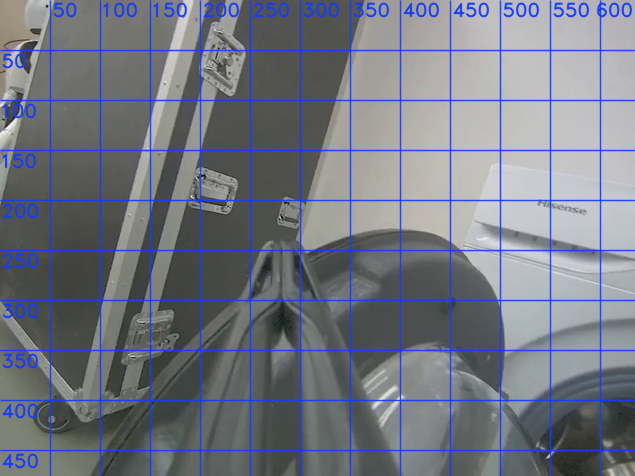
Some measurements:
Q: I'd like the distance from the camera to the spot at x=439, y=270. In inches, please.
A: 10.1
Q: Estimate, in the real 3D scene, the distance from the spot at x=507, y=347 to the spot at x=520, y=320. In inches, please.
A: 1.6
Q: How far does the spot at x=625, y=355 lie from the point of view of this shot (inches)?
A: 16.3
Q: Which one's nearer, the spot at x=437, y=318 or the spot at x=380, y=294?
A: spot at x=380, y=294
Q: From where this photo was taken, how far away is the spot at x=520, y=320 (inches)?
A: 18.3
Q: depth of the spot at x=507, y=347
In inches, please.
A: 18.6
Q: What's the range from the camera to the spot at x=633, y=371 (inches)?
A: 16.2
